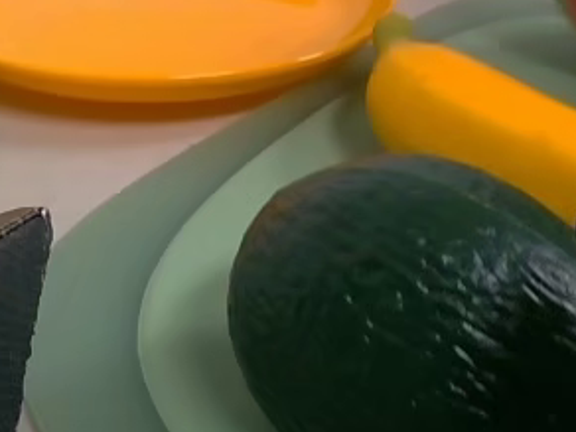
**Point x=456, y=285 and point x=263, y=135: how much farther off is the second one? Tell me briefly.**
Something like 0.121 metres.

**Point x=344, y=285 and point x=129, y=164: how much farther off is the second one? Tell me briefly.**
Something like 0.105 metres.

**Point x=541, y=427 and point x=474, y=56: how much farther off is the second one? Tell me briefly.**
Something like 0.183 metres.

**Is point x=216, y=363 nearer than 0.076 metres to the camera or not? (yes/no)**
no

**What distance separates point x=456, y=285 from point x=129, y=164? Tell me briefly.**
About 0.129 metres apart.

